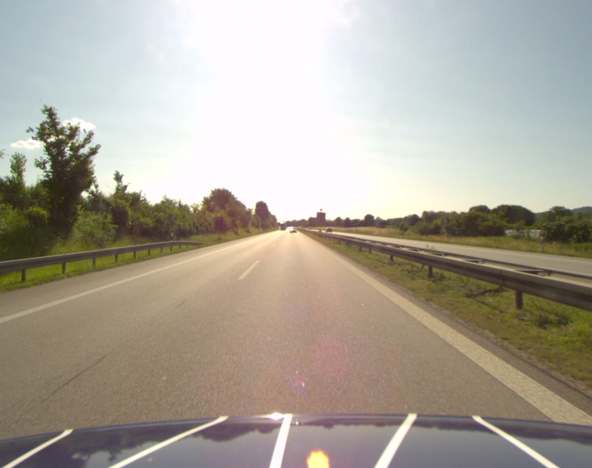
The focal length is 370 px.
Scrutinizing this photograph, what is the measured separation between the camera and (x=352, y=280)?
10977 mm

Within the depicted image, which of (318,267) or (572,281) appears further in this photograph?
(318,267)

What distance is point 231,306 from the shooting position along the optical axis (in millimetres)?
7710

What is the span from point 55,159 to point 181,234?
20723 mm

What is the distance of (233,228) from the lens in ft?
241

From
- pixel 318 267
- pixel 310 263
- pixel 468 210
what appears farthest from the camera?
pixel 468 210

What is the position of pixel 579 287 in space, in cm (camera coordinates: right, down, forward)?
(748, 142, 988)

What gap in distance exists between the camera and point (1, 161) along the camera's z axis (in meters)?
14.9

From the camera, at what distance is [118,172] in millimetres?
35110

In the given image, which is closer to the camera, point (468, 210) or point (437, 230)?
point (468, 210)

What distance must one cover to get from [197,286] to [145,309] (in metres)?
3.05

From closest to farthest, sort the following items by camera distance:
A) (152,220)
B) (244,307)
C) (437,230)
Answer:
(244,307) → (152,220) → (437,230)

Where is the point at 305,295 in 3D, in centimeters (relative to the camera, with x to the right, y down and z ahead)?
(21, 147, 881)

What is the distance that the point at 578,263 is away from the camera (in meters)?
17.2

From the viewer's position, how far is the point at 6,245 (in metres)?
16.5

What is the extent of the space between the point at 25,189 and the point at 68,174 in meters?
3.66

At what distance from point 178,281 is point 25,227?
1368 centimetres

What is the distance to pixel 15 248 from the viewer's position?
16.2 m

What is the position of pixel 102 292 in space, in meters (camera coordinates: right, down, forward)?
(-5.39, 1.61, 10.05)

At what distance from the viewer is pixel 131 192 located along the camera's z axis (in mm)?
36705

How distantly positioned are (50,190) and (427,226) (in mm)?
63596

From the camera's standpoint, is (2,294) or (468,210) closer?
(2,294)

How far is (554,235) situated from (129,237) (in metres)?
39.6
